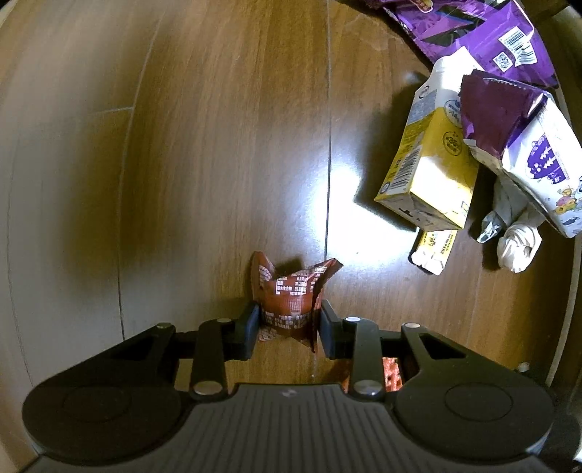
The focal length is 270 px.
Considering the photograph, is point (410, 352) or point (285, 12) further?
point (285, 12)

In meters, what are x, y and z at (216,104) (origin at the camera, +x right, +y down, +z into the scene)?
(-0.049, -0.094, 0.166)

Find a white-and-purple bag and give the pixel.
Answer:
(527, 146)

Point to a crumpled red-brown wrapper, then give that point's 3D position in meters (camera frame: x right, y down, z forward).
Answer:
[290, 294], at (0.001, 0.026, 0.130)

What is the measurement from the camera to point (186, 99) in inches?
6.42

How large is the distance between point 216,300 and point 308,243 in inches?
2.78

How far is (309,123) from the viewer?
0.571 feet

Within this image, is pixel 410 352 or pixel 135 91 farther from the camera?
pixel 135 91

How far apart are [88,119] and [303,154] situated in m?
0.170

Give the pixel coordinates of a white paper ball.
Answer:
[519, 248]

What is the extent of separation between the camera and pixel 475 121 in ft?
0.358

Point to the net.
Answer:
(393,372)

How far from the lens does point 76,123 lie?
15.1cm

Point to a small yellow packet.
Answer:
[432, 248]

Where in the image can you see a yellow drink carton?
[432, 171]

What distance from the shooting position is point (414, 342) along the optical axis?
0.255 ft

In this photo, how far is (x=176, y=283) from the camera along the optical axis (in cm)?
16.8

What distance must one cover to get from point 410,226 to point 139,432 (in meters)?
0.197

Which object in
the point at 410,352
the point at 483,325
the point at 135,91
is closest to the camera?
the point at 410,352

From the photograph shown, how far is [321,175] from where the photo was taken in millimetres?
176

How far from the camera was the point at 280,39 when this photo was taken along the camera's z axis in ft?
0.550

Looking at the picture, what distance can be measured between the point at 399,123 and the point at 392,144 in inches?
0.80

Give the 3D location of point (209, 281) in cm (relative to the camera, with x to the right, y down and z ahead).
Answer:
(-5.1, 2.6, 17.0)
